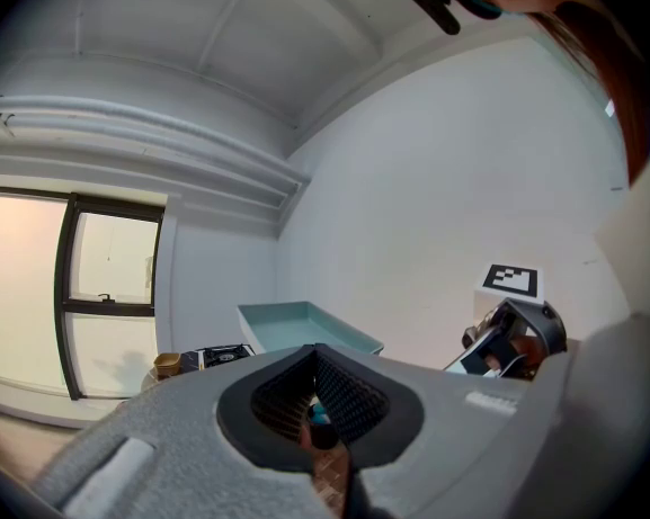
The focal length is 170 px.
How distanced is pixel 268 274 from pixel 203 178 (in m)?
1.064

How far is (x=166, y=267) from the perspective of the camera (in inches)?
37.44

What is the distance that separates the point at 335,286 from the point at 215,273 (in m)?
0.968

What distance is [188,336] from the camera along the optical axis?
100.6 cm

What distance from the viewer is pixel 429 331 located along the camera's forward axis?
69.1 centimetres

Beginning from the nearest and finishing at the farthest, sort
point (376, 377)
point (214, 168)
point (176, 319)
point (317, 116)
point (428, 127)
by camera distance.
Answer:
point (376, 377), point (428, 127), point (176, 319), point (214, 168), point (317, 116)

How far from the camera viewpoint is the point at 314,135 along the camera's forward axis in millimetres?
1513

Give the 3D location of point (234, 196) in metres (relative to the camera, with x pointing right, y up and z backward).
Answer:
(-0.839, 0.595, -1.423)

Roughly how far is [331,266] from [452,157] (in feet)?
3.149

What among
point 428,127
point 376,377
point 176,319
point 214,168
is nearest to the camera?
point 376,377

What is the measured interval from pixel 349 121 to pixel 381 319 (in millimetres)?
1527

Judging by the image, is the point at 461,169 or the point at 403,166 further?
the point at 403,166

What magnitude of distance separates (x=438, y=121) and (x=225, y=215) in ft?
5.582

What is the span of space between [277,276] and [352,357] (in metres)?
1.624

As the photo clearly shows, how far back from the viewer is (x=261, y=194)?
5.285 feet

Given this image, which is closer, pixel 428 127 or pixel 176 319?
pixel 428 127

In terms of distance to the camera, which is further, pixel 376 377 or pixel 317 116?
pixel 317 116

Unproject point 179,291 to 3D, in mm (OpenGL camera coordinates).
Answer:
(-1081, -234, -1018)

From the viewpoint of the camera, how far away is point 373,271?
3.100 ft

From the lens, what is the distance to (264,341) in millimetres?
238

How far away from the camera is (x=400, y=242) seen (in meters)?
0.851

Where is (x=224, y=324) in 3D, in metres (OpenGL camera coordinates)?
(-0.823, -0.540, -1.221)

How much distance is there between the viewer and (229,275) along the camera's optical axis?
4.309 feet
